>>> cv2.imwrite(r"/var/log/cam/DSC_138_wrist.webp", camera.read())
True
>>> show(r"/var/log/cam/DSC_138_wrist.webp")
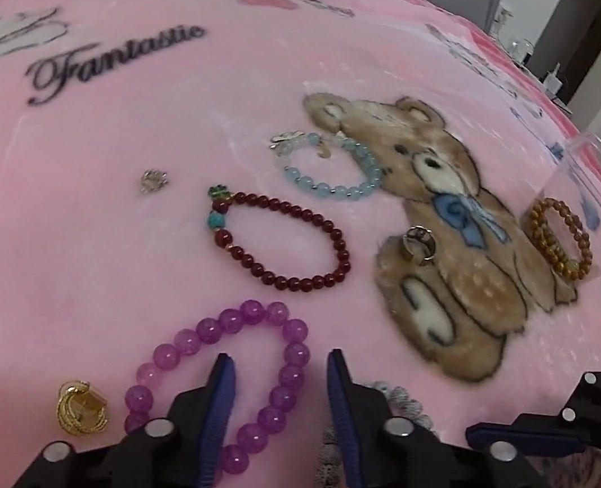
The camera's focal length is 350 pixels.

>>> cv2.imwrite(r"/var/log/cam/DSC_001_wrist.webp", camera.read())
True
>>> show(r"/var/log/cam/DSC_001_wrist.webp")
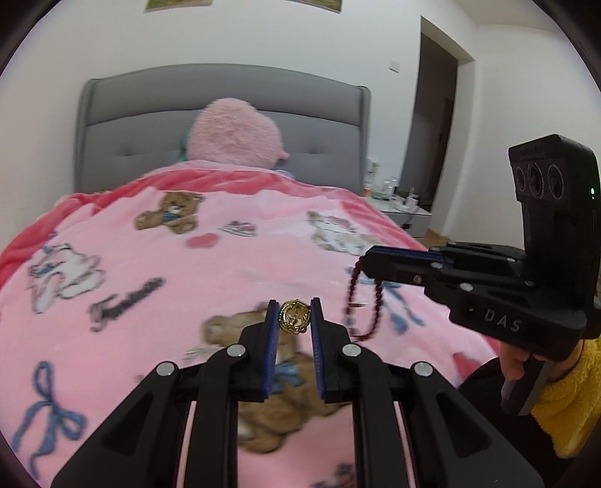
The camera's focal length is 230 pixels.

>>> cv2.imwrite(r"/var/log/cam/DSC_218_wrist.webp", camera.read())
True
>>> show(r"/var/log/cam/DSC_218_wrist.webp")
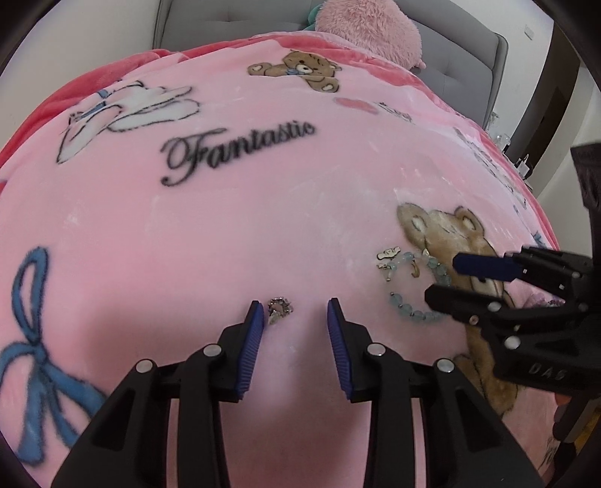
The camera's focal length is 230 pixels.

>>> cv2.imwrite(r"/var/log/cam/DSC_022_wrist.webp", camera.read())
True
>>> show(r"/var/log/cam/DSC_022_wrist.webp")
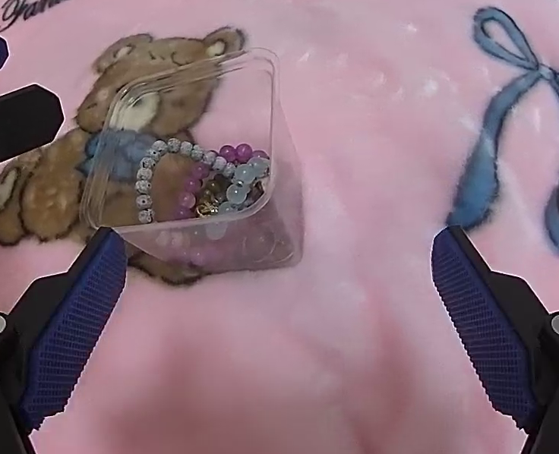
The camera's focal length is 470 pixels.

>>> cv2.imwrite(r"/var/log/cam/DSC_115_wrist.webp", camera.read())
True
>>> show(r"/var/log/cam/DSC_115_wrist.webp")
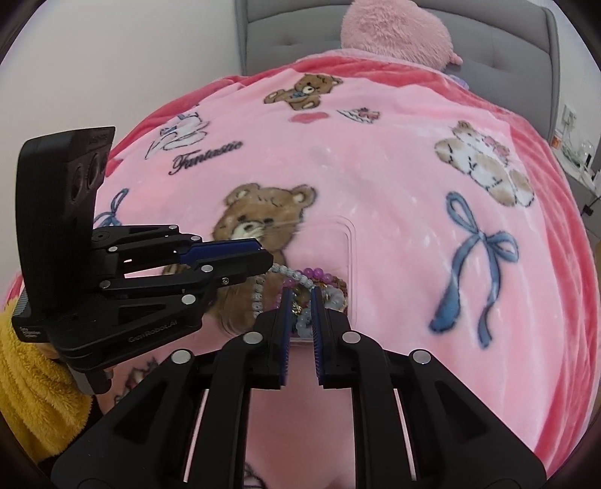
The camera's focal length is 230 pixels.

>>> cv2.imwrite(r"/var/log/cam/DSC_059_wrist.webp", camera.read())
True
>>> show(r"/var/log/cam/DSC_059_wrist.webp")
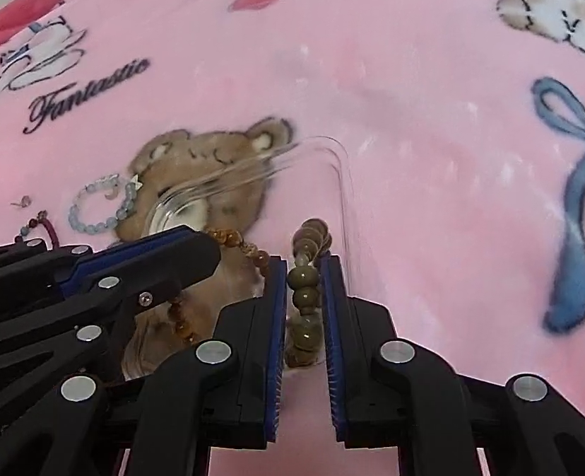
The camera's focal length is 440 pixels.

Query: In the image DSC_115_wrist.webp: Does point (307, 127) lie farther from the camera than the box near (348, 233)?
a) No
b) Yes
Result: b)
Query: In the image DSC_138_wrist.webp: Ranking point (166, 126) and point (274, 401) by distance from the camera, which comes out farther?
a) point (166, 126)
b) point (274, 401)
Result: a)
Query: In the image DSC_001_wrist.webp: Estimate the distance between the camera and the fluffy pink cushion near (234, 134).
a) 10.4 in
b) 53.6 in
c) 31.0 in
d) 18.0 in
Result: c)
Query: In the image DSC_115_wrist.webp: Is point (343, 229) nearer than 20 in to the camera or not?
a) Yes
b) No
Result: a)
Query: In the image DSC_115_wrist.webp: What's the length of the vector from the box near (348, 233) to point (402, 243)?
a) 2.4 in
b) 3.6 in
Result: a)
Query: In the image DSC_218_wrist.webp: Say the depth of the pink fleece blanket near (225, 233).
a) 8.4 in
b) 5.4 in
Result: b)
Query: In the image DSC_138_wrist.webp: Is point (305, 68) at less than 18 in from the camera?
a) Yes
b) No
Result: a)
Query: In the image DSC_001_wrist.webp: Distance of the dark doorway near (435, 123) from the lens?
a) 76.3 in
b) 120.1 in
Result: b)
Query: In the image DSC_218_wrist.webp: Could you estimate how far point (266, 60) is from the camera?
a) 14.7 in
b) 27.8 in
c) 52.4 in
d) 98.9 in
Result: a)
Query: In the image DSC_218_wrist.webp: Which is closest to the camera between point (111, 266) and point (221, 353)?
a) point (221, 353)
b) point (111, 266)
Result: a)
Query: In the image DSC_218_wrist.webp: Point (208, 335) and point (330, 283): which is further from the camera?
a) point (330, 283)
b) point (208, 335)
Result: a)
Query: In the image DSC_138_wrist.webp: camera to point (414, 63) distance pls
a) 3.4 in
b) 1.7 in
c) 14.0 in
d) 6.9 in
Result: c)
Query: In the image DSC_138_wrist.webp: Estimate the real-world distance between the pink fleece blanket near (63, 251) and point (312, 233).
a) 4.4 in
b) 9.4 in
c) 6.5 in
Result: a)
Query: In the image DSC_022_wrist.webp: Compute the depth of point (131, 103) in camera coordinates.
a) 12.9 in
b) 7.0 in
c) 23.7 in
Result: a)
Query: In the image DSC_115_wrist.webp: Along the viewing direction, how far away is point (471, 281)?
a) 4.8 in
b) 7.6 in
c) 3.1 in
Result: b)
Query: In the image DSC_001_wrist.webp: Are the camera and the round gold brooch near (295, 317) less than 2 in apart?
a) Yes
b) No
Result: b)
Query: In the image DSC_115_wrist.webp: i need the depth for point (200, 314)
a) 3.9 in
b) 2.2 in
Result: a)
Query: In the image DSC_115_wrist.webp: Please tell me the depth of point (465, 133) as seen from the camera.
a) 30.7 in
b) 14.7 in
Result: b)
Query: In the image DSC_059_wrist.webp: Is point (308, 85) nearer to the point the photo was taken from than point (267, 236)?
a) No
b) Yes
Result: a)
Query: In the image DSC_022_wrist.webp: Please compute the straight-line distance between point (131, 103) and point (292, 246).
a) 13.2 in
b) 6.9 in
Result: b)
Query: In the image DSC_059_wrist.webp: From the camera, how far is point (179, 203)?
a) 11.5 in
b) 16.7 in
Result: a)
